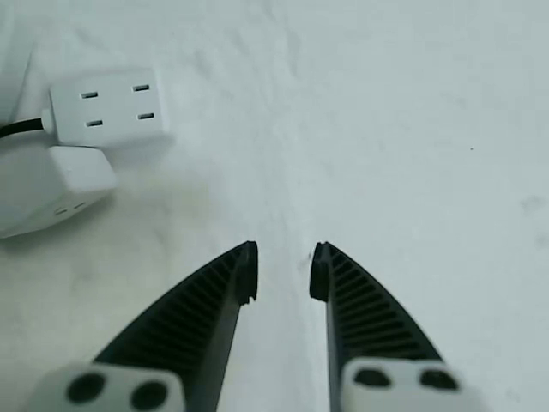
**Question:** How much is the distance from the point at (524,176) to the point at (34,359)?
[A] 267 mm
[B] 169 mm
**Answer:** A

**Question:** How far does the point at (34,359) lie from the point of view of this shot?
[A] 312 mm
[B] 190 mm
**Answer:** B

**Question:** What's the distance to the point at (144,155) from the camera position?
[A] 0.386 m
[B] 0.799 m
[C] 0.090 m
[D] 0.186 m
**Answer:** D

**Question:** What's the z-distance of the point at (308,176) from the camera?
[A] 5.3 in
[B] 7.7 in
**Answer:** B

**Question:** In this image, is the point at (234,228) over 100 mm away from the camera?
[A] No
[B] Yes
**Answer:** B

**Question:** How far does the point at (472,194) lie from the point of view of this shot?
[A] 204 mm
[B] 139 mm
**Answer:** A

